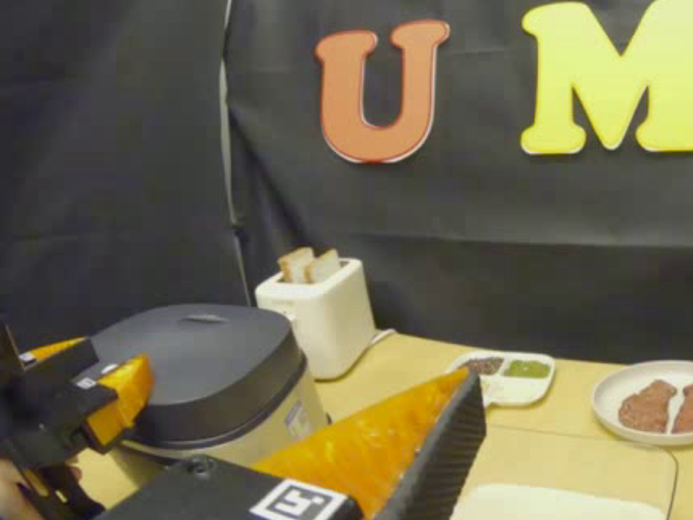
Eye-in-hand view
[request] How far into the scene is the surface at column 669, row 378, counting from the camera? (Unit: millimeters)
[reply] roughly 565 millimeters
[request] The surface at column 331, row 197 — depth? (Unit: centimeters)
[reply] roughly 105.5 centimeters
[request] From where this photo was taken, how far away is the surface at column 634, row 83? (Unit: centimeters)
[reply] roughly 66.4 centimeters
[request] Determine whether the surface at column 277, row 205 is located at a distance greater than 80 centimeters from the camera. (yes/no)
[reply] yes
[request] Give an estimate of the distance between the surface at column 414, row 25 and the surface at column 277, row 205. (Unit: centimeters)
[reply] roughly 52.5 centimeters
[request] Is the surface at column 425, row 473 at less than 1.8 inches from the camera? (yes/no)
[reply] no
